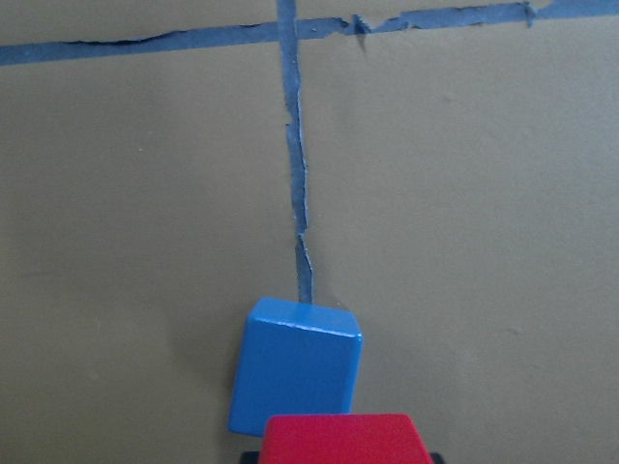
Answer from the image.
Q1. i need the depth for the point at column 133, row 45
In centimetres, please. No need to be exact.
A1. ~23 centimetres

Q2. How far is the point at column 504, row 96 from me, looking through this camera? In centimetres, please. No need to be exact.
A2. ~23 centimetres

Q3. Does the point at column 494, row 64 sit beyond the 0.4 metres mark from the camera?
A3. no

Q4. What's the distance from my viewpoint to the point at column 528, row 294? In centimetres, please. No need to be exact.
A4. ~23 centimetres

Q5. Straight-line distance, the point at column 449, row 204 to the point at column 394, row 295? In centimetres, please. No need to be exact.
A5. ~6 centimetres

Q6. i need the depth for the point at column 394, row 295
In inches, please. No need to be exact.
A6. ~9 inches

